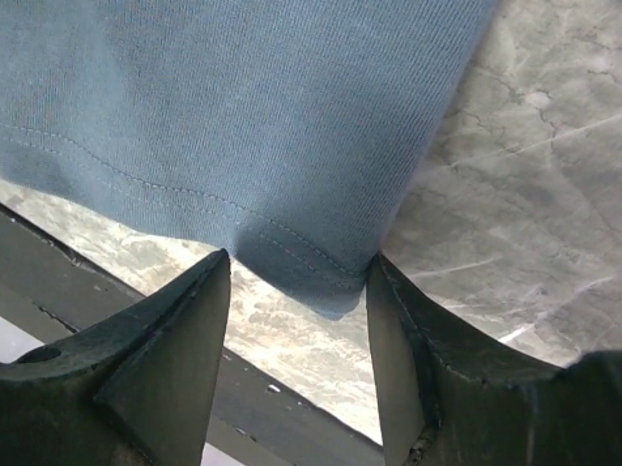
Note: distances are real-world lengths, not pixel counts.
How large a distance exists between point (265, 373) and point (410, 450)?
0.16 meters

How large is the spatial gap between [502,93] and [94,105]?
10.6cm

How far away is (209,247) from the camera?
17.9cm

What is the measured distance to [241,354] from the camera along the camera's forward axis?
0.23 meters

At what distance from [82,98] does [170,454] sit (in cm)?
9.7

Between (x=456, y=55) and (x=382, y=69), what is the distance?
1.6 centimetres

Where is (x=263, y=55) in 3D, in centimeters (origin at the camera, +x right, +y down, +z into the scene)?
(-1.1, -4.1, 11.5)

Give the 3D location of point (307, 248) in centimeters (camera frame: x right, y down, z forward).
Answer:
(-0.1, 0.4, 15.1)

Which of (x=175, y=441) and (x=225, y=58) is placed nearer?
(x=175, y=441)

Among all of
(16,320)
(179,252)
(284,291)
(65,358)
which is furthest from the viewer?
(16,320)

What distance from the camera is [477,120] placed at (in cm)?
10.5

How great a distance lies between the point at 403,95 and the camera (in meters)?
0.11

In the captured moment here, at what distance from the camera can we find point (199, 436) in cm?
11.6

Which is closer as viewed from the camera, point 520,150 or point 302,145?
point 520,150

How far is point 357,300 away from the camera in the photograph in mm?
161

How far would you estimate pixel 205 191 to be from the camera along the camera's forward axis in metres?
0.15

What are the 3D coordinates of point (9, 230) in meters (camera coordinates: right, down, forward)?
(-0.137, -0.001, 0.232)

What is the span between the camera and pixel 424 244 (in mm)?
137

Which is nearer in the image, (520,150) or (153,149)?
(520,150)

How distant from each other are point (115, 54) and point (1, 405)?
0.10 metres

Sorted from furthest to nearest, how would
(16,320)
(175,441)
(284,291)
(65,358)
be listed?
1. (16,320)
2. (284,291)
3. (175,441)
4. (65,358)

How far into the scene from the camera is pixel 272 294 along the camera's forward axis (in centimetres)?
18.5

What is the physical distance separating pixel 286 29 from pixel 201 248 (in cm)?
9.5
